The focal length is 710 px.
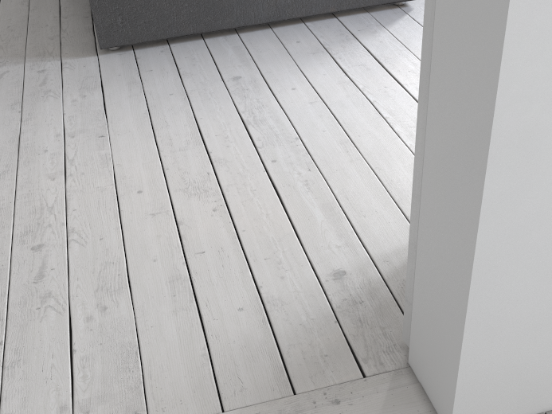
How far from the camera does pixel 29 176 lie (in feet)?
8.36

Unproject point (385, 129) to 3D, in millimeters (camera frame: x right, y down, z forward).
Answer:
(412, -293, 2676)

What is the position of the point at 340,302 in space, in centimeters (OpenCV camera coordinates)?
(18, 26, 193)

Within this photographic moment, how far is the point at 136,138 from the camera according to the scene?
8.98 ft

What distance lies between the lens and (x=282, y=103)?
290 cm

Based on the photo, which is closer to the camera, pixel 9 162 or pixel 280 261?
pixel 280 261

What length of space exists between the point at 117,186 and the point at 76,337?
723mm

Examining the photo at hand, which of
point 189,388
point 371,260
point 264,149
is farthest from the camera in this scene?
point 264,149

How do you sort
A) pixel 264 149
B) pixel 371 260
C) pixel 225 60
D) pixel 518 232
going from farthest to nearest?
pixel 225 60 > pixel 264 149 > pixel 371 260 > pixel 518 232

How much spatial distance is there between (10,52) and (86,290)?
195cm

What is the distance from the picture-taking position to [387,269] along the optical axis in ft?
6.66

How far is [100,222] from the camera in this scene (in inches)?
90.3

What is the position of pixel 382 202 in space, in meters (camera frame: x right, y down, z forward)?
(0.35, -0.01, 2.30)

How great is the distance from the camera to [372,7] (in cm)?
372

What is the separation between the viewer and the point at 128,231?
88.5 inches

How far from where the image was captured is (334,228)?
2.20 metres

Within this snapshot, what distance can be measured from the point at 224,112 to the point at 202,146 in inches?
10.3

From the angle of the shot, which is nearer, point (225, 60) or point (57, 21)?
point (225, 60)

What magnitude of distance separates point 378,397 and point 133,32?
2.34 m

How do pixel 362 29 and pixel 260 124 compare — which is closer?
pixel 260 124

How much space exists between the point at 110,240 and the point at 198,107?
894mm

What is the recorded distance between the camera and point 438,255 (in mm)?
1425

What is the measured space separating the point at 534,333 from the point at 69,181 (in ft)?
5.54
